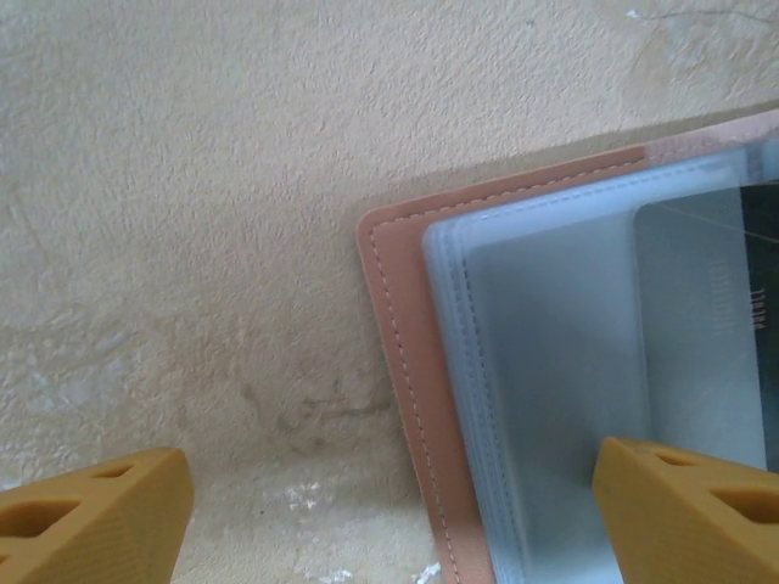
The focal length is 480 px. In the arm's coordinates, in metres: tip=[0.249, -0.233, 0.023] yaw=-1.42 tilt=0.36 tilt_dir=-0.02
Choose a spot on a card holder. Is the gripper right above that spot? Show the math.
Card holder: at (537, 279)
Where the gripper would land: (385, 441)
Offset right in the image ≈ 0.027 m
Offset up in the image ≈ 0.036 m
Image right, in the arm's axes = (cos(yaw), sin(yaw)) = (cos(-1.42), sin(-1.42)) = (0.150, -0.989)
Image up, in the arm's axes = (-sin(yaw), cos(yaw)) = (0.989, 0.150)
Move = offset right × image right + offset up × image up = 0.027 × (0.150, -0.989) + 0.036 × (0.989, 0.150) = (0.040, -0.021) m
Target = tip + move = (0.249, -0.233) + (0.040, -0.021) = (0.289, -0.254) m
Distance to move = √(0.040² + (-0.021)²) = 0.045 m
Lined up (within 0.02 m)? 0.045 ≥ 0.02, so no
